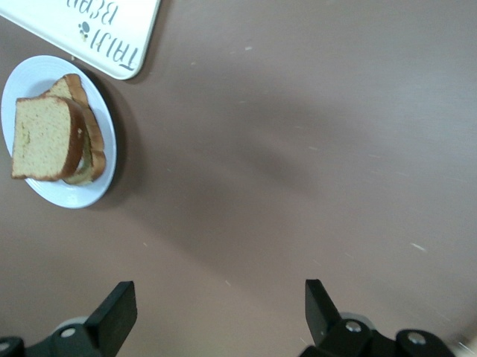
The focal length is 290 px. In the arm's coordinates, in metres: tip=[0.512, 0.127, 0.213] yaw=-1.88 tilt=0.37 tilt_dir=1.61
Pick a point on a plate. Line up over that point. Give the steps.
Plate: pixel (74, 195)
Where the gripper would land: (288, 190)
Offset right in the picture ≈ -0.319 m
Offset up in the picture ≈ -0.027 m
Picture right, in the arm's axes = (cos(yaw), sin(yaw)) = (cos(-1.88), sin(-1.88)) = (-0.304, -0.953)
Picture up, in the arm's axes = (-sin(yaw), cos(yaw)) = (0.953, -0.304)
Move = offset right * picture right + offset up * picture up = -0.319 * (-0.304, -0.953) + (-0.027) * (0.953, -0.304) = (0.071, 0.312) m
New position = tip + move = (0.512, 0.127) + (0.071, 0.312) = (0.583, 0.439) m
Distance to move = sqrt(0.071^2 + 0.312^2) = 0.320 m
Lined up to begin with (within 0.02 m)? 0.320 >= 0.02, so no
